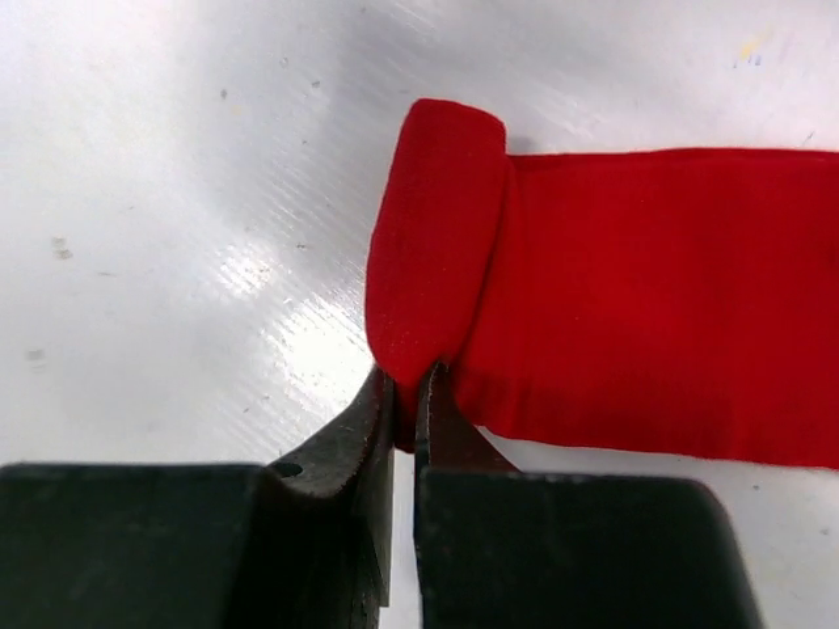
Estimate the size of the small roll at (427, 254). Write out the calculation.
Physical size ~ 7.5 cm
Edge pixels: (394, 378), (469, 106)
Size in the image = sqrt((469 - 394)**2 + (378 - 106)**2) = 282 px
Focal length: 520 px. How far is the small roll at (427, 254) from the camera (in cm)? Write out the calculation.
Depth = focal length * physical size / size in the image = 520 * 7.5 / 282 = 13.8 cm
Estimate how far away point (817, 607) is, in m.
0.138
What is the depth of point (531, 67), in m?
0.156
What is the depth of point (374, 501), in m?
0.067
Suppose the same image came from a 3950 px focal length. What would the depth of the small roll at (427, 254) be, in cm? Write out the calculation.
Depth = focal length * physical size / size in the image = 3950 * 7.5 / 282 = 105.1 cm
